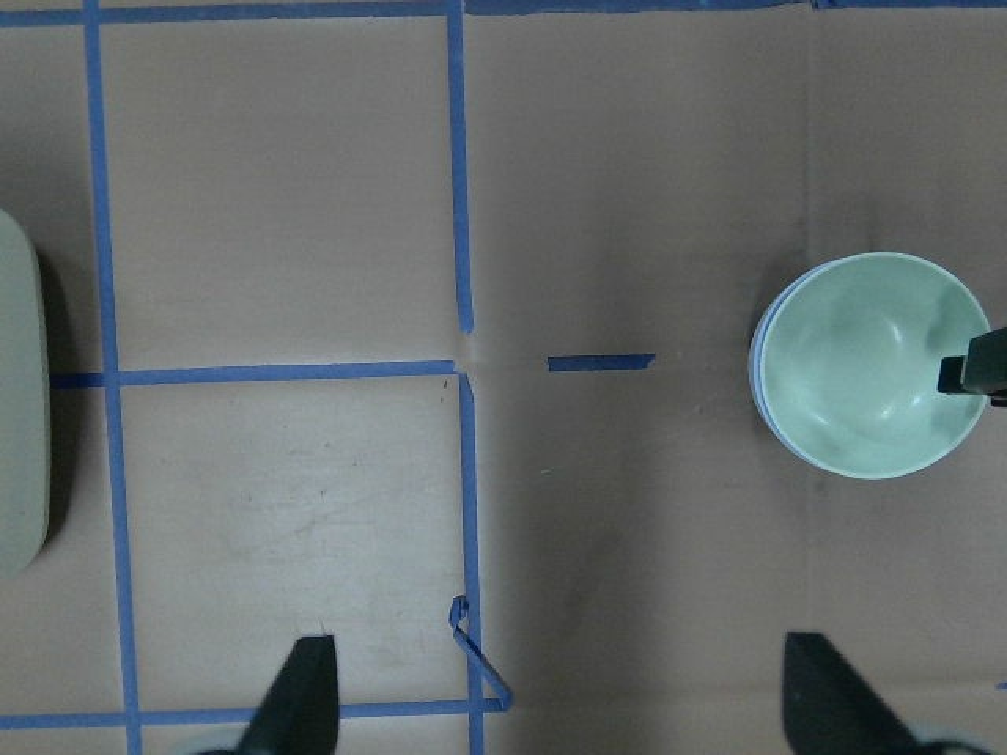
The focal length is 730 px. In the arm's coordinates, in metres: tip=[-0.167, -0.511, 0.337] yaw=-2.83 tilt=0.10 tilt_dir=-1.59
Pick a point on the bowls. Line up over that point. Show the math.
Bowls: pixel (864, 362)
Where the gripper would land: (515, 457)
Error right in the picture ~ 0.232 m
Error up in the picture ~ 0.058 m
Picture right, in the arm's axes = (cos(yaw), sin(yaw)) = (cos(-2.83), sin(-2.83)) = (-0.952, -0.307)
Picture up, in the arm's axes = (-sin(yaw), cos(yaw)) = (0.307, -0.952)
Move = error right * picture right + error up * picture up = 0.232 * (-0.952, -0.307) + 0.058 * (0.307, -0.952) = (-0.203, -0.126) m
Target = tip + move = (-0.167, -0.511) + (-0.203, -0.126) = (-0.370, -0.637) m
Distance to move = sqrt((-0.203)**2 + (-0.126)**2) = 0.239 m
Lined up already (within 0.02 m)? 0.239 >= 0.02, so no
